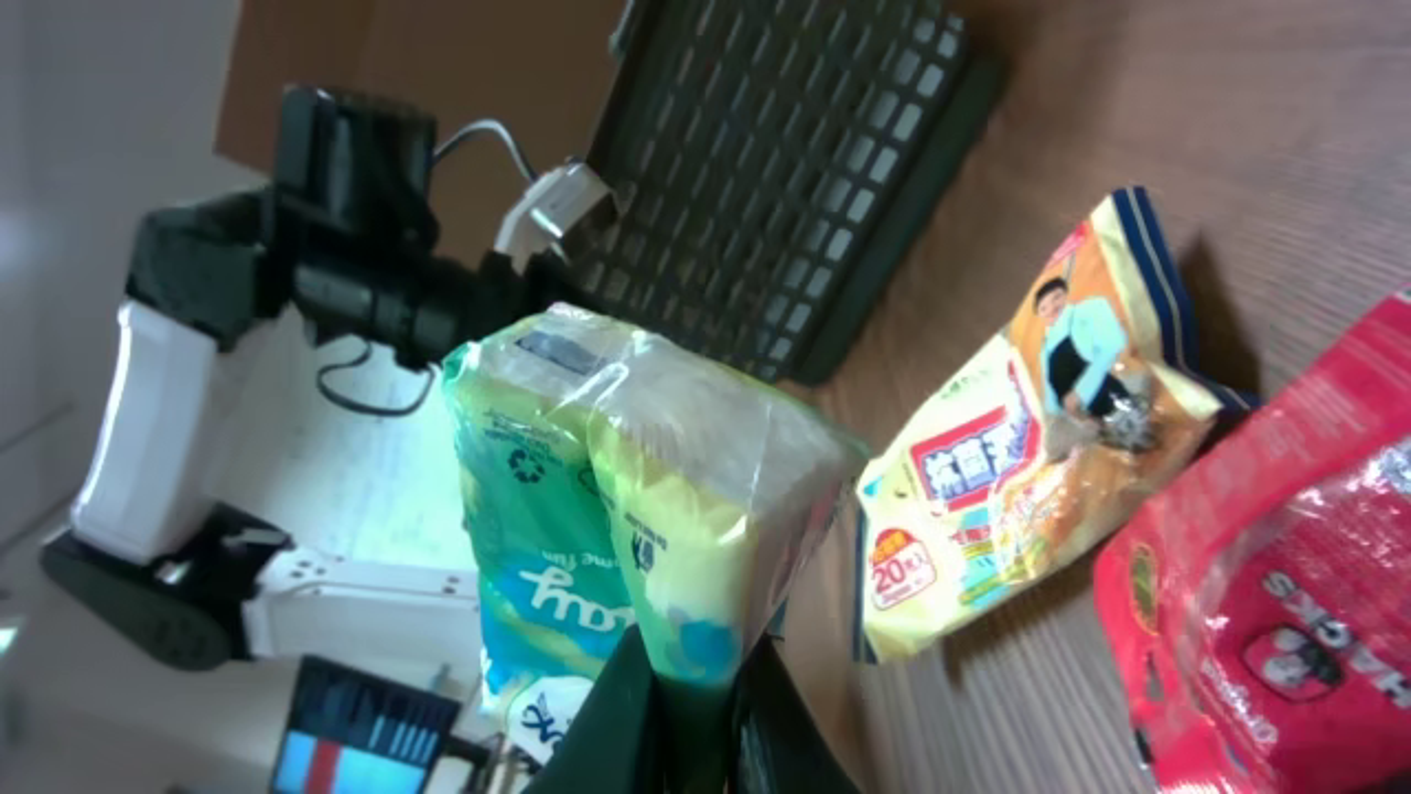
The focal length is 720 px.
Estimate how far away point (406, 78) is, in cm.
85.9
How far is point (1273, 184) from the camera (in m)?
0.271
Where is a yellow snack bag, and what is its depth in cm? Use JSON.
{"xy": [1065, 422], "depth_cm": 27.4}
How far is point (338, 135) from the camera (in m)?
0.343
